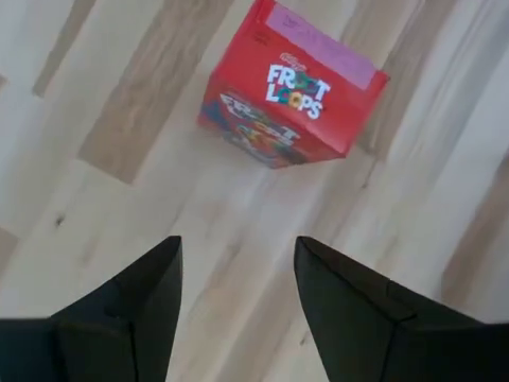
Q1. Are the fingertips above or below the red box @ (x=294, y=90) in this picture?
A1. Below

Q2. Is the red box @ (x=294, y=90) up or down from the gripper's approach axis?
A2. Up

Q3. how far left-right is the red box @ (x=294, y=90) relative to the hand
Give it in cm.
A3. Right: 2.9 centimeters

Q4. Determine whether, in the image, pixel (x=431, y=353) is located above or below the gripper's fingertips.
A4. Below

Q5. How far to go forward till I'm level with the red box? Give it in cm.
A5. 6.4 centimeters

